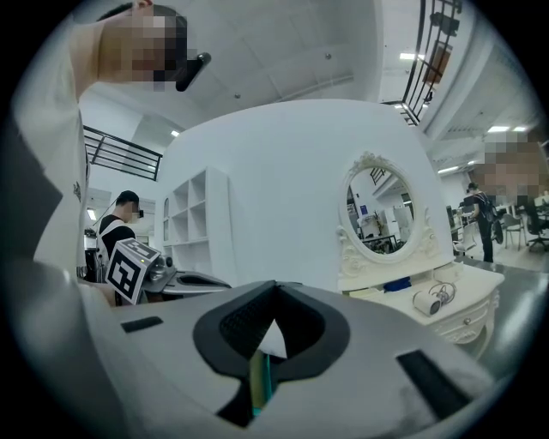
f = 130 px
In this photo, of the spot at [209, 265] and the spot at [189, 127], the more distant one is the spot at [189, 127].
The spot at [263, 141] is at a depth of 46 inches.
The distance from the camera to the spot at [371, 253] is 26 inches.
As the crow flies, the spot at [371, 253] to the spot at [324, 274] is 13 inches.
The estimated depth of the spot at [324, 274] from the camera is 32 inches.
